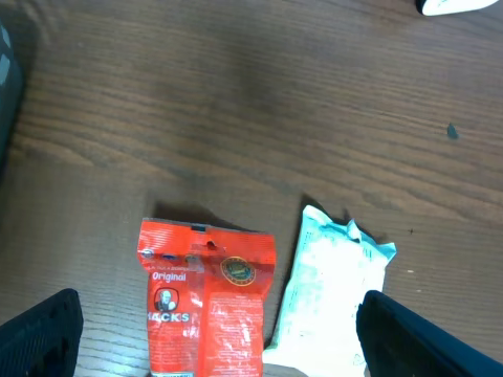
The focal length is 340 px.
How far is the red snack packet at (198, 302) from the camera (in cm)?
25.2
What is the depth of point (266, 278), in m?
0.27
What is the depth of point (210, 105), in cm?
31.0
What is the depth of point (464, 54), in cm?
34.0
